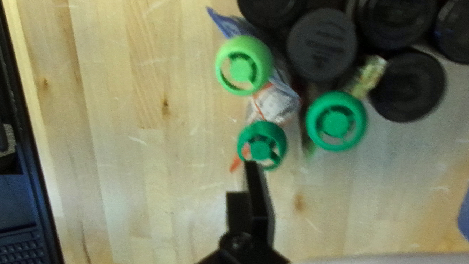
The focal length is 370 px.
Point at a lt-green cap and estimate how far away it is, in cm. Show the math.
Position in the image: (248, 55)
Opposite edges: (223, 44), (264, 85)
Span in pixels = √((264 − 223)² + (85 − 44)²) = 58 px
Actual span ≈ 3.2 cm
Depth = focal length × actual span ÷ span in pixels = 370 × 3.2 ÷ 58 = 20.4 cm
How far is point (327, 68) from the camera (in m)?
0.229
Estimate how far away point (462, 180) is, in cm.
35.3
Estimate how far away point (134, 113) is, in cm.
38.9
